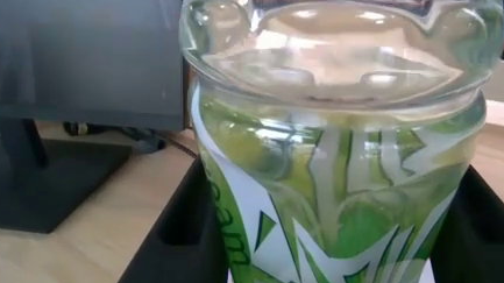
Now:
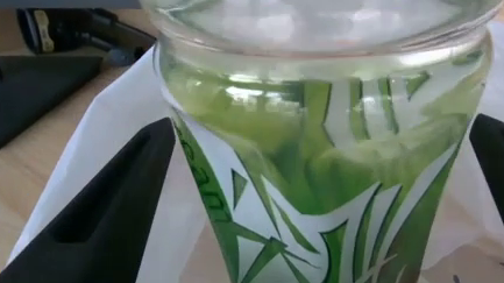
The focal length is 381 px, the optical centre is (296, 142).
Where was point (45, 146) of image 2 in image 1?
[89, 230]
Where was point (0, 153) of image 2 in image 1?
[52, 235]
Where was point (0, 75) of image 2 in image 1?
[46, 160]
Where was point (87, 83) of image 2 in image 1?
[118, 169]
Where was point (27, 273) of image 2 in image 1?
on the gripper
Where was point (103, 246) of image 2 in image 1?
on the gripper
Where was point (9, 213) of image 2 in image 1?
out of view
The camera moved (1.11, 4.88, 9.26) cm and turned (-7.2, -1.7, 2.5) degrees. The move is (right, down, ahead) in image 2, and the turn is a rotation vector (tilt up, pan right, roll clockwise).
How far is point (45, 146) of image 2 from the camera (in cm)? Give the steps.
Same point in image 1: (89, 230)
Lens distortion: small
Corrected for the turn = (89, 230) rotated by (7.2, 1.7, -2.5) degrees = (111, 188)
Shift in x = 111 - 45 = 66 px
Pixels from centre = 111 - 296 = -185 px
Depth = (focal length * move right - pixels from centre * move ahead) / shift = (381 * 1.11 - (-185) * 9.26) / 66 = (422.91 - (-1713.1)) / 66 = 2136.01 / 66 = 32.4 cm
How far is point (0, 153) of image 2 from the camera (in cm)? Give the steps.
Same point in image 1: (52, 235)
Lens distortion: small
Corrected for the turn = (52, 235) rotated by (7.2, 1.7, -2.5) degrees = (76, 194)
Shift in x = 76 - 0 = 76 px
Pixels from centre = 76 - 296 = -220 px
Depth = (focal length * move right - pixels from centre * move ahead) / shift = (381 * 1.11 - (-220) * 9.26) / 76 = (422.91 - (-2037.2)) / 76 = 2460.11 / 76 = 32.4 cm
